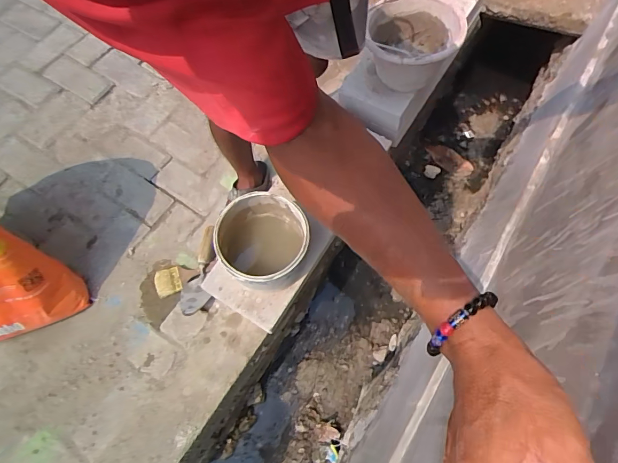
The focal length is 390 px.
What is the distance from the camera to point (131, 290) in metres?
0.99

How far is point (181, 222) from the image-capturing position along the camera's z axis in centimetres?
108.0

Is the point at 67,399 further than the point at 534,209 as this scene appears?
Yes

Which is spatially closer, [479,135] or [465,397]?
[465,397]

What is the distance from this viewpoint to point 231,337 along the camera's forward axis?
0.96 metres

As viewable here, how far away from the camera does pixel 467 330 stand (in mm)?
245

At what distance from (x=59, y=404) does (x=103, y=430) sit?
0.12 meters

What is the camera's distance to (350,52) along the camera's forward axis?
50.9 centimetres

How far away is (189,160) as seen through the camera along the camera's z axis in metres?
1.16

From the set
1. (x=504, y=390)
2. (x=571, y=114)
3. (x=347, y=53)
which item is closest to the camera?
(x=504, y=390)

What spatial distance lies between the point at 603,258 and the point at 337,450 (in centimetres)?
94.4

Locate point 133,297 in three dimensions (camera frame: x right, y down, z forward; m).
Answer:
(-0.438, 0.166, 0.982)

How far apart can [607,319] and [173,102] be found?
3.936ft

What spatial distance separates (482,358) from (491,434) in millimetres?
42

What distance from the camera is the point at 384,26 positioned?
106.0cm

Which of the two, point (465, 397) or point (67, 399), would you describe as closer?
point (465, 397)

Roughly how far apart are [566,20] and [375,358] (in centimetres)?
122.9

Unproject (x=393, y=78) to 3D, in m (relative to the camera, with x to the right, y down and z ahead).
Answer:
(0.227, -0.410, 1.051)

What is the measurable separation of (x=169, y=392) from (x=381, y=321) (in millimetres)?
700

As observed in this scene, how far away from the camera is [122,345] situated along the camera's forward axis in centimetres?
94.3

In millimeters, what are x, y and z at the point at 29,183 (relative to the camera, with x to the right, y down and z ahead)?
(-763, -130, 1073)

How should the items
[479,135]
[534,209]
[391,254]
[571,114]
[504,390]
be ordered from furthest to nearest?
[479,135], [571,114], [534,209], [391,254], [504,390]

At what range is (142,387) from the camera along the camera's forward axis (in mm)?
934
